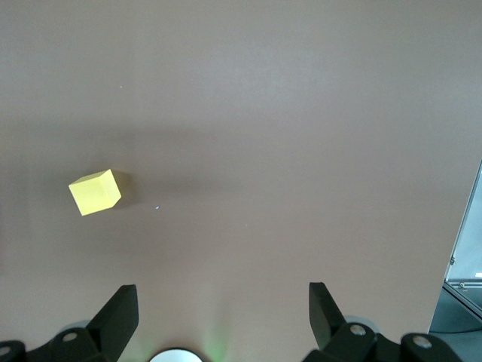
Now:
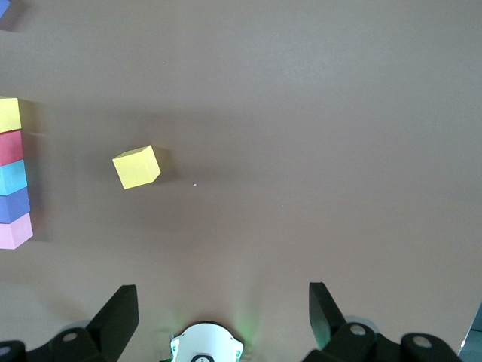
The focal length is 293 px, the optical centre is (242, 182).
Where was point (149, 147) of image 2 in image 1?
[108, 171]
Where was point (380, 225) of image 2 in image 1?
[341, 239]
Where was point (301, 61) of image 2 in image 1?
[258, 85]
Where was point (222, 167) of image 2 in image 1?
[185, 188]
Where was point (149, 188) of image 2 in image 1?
[109, 214]
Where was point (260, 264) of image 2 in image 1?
[227, 284]
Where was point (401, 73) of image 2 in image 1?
[351, 96]
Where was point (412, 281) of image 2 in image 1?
[373, 291]
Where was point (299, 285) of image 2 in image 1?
[268, 302]
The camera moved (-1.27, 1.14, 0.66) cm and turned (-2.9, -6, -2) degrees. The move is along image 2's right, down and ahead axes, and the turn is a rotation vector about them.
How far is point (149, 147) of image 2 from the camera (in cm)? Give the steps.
Same point in image 1: (108, 171)
Lens distortion: small
Without the rotation = (108, 171) rotated by (2.9, 6, 2) degrees = (144, 153)
Shift in y = 153 − 147 = 6 px, too small to triangulate
Depth ≈ 58.6 cm
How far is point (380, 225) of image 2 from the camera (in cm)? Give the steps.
Same point in image 1: (341, 239)
Lens distortion: small
Without the rotation = (341, 239) rotated by (2.9, 6, 2) degrees = (374, 230)
Shift in x = 374 − 380 = -6 px, too small to triangulate
Depth ≈ 65.4 cm
